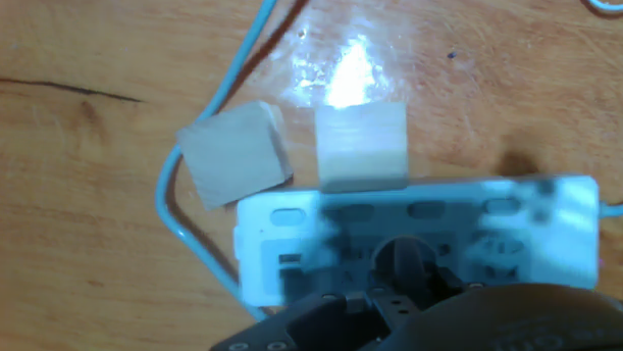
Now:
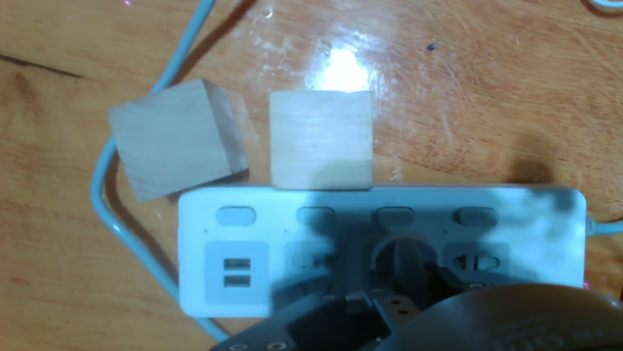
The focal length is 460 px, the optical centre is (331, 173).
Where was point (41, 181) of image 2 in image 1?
[109, 195]
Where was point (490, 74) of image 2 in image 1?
[506, 77]
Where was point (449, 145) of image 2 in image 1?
[471, 142]
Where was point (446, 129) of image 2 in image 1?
[467, 128]
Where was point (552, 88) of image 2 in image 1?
[562, 86]
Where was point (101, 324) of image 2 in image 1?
[169, 318]
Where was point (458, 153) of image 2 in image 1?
[480, 149]
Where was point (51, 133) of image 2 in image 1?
[116, 152]
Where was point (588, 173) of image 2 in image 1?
[598, 161]
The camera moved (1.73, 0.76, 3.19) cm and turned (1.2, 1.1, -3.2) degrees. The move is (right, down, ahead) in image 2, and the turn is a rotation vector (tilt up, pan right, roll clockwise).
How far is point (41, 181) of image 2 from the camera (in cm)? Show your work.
Match in image 1: (109, 195)
Lens distortion: small
Corrected for the turn = (109, 195) rotated by (-1.2, -1.1, 3.2) degrees = (97, 192)
Parallax in x = 97 - 41 = 56 px
Pixels from centre = 97 - 331 = -234 px
Depth = (focal length * move right - pixels from centre * move ahead) / parallax = (460 * 1.73 - (-234) * 3.19) / 56 = (795.8 - (-746.46)) / 56 = 1542.26 / 56 = 27.5 cm
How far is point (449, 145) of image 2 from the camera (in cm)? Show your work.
Match in image 1: (471, 142)
Lens distortion: small
Corrected for the turn = (471, 142) rotated by (-1.2, -1.1, 3.2) degrees = (463, 159)
Parallax in x = 463 - 449 = 14 px
Pixels from centre = 463 - 331 = 132 px
Depth = (focal length * move right - pixels from centre * move ahead) / parallax = (460 * 1.73 - 132 * 3.19) / 14 = (795.8 - 421.08) / 14 = 374.72 / 14 = 26.8 cm
